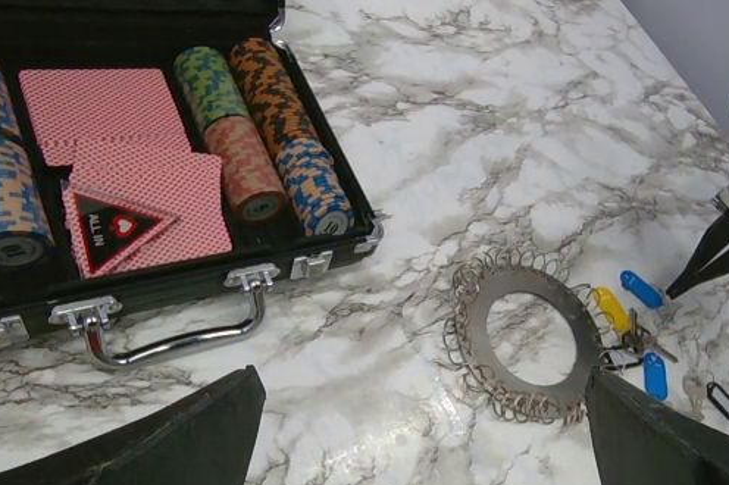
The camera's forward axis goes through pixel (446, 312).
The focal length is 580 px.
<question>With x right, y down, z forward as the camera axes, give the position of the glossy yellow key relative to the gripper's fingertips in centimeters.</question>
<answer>15.3, -3.3, 38.2</answer>
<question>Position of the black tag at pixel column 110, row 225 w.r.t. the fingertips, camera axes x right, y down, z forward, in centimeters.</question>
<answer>-20.5, -7.4, 21.0</answer>
